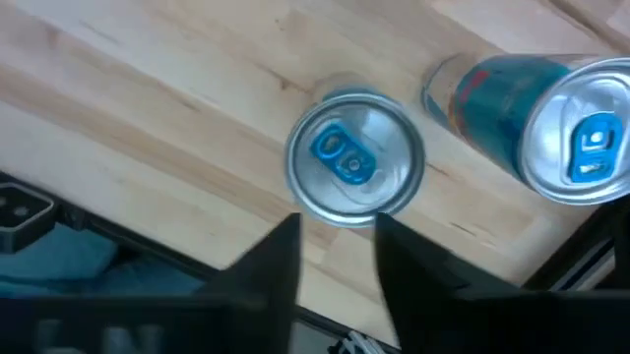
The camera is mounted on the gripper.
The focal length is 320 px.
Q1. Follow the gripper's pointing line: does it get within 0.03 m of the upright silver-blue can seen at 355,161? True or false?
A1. true

